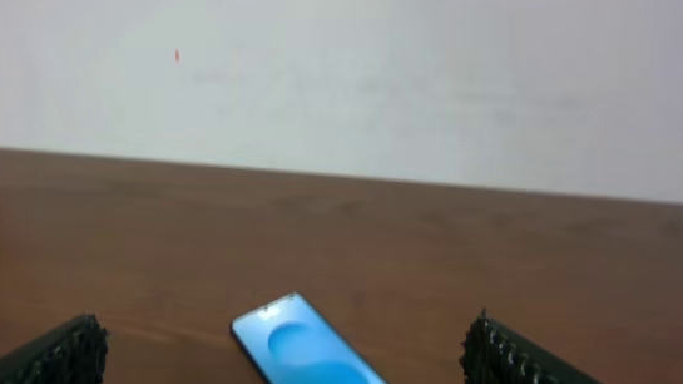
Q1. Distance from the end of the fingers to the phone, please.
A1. 23.8 centimetres.

